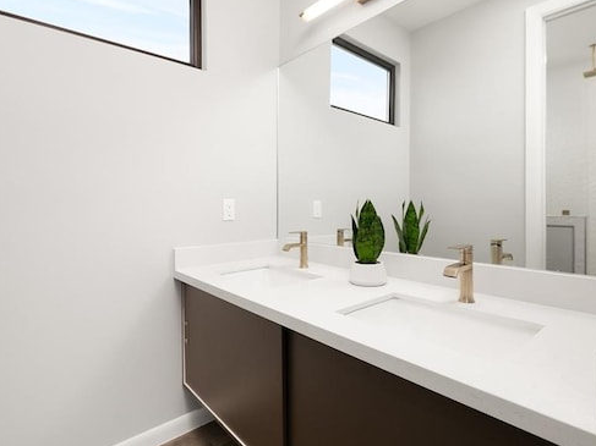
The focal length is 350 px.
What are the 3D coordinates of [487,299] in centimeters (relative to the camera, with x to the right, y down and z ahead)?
(56, 22, 102)

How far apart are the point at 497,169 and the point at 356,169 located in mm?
572

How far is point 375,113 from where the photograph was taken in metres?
1.39

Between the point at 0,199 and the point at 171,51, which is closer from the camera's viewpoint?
the point at 0,199

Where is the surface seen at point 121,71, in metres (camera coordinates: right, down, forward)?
(-0.70, -0.61, 1.38)

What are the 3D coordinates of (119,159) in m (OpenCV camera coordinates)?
(-0.70, -0.25, 1.39)

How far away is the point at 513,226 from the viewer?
1014mm

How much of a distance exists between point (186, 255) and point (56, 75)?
833 mm

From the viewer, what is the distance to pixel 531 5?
94cm

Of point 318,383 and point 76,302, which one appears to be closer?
point 318,383

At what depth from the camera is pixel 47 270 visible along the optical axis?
49.7 inches

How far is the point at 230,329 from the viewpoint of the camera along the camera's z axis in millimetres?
1202

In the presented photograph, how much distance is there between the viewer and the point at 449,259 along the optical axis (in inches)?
46.1

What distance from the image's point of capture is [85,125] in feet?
4.29

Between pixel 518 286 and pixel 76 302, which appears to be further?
pixel 76 302

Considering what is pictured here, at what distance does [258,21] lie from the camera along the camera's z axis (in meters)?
1.79

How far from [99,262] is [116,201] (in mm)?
243

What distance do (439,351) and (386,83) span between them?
1041 millimetres

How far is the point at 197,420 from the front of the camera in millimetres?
1638

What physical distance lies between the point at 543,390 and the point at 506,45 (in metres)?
0.94

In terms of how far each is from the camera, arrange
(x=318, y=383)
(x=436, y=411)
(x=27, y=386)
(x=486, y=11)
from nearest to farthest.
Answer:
(x=436, y=411)
(x=318, y=383)
(x=486, y=11)
(x=27, y=386)

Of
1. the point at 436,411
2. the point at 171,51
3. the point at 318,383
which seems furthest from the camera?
the point at 171,51

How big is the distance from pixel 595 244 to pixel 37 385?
1.78 meters
